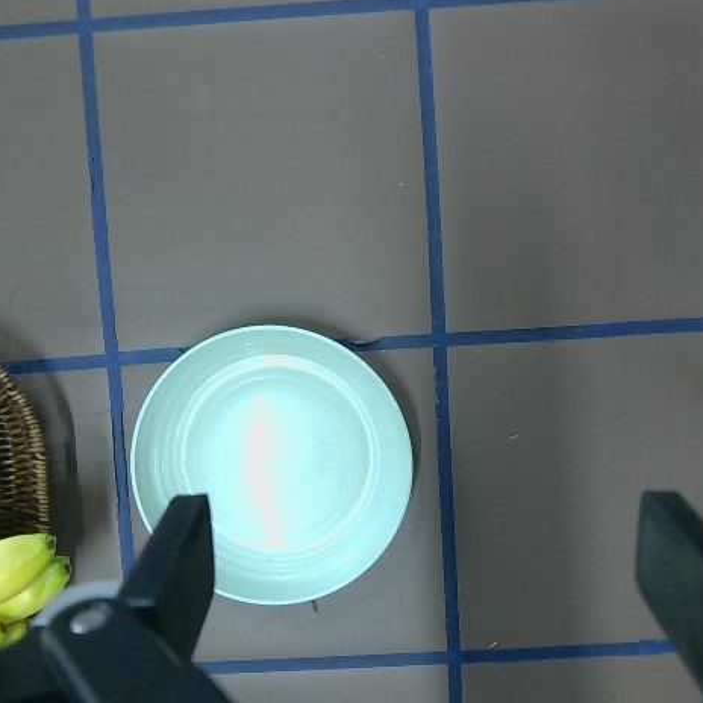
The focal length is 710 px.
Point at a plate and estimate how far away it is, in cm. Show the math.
Location: (271, 421)
Opposite edges: (169, 366), (379, 557)
Size in the image = sqrt((379 - 169)^2 + (557 - 366)^2) = 284 px
Physical size ≈ 19.9 cm
Depth = focal length * physical size / size in the image = 710 * 19.9 / 284 = 49.7 cm
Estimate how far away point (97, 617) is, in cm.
10.0
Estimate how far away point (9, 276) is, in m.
0.514
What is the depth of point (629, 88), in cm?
49.6
